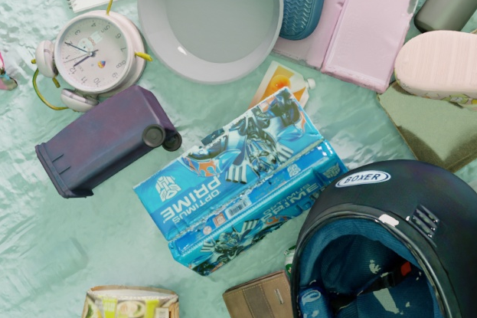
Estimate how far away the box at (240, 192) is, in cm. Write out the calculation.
Endpoints: (162, 235), (318, 129)
Real size ≈ 23.9 cm
Size in pixels = √((318 - 162)² + (235 - 129)²) = 189 px
Focal length ≈ 700 px
Distance from the camera = focal length × real size / size in pixels = 700 × 23.9 / 189 = 88.5 cm
